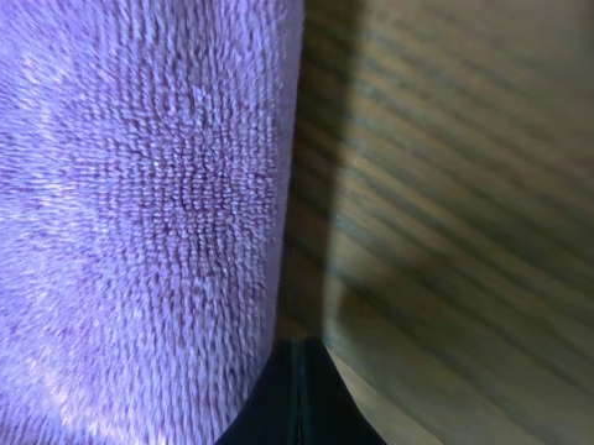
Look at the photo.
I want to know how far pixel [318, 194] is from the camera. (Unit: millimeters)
112 mm
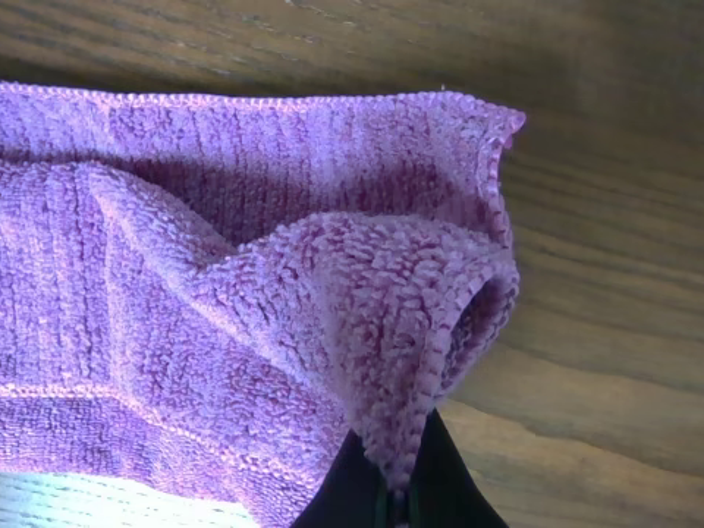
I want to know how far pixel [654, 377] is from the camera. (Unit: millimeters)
160 mm
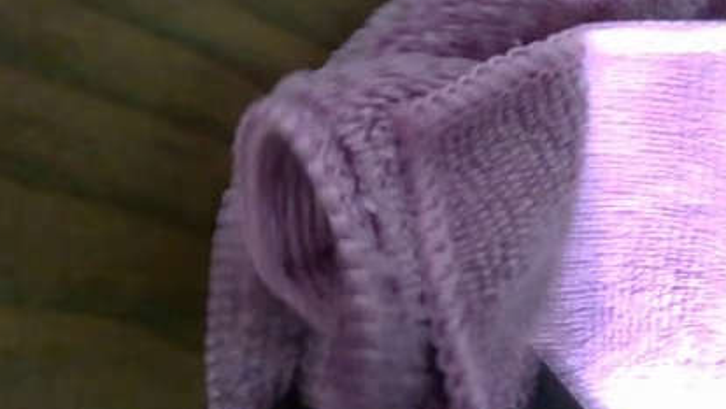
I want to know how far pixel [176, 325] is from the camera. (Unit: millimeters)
92 mm
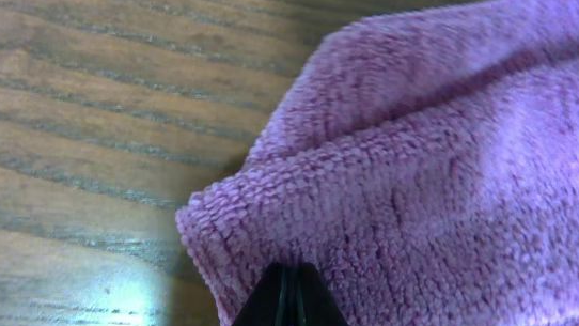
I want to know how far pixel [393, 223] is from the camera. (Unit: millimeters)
96 mm
